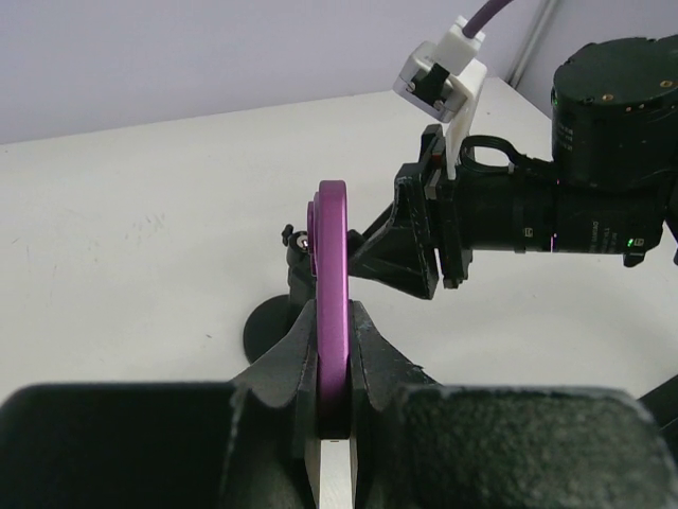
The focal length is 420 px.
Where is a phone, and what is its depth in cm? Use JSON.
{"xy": [331, 244], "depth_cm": 11.2}
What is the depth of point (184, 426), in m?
0.032
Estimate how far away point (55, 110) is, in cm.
63.2
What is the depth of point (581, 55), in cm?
21.1
